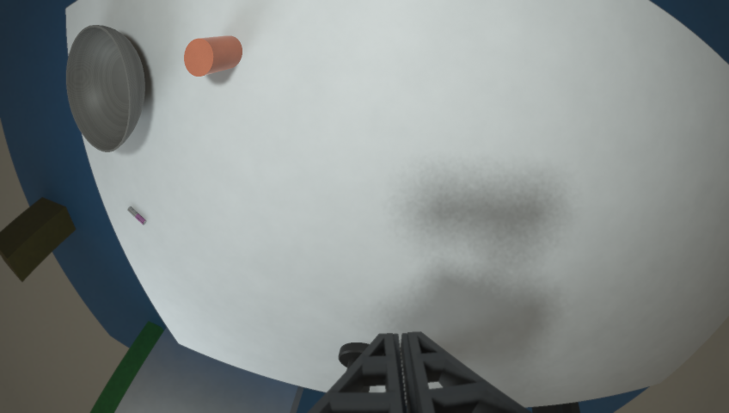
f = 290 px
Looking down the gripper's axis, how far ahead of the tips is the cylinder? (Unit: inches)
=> 7.6 inches
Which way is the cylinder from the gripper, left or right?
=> left
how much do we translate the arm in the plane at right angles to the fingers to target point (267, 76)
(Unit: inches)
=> left 4.4 inches, up 3.1 inches
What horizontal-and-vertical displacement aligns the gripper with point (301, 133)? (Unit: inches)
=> left 3.1 inches, up 0.5 inches
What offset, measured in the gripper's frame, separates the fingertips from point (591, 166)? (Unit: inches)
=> right 9.7 inches, up 0.1 inches, forward 7.6 inches
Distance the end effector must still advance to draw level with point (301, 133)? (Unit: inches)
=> 9.6 inches
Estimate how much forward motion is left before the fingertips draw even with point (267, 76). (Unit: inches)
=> 9.6 inches
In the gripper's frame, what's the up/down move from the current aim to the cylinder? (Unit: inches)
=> up 4.1 inches
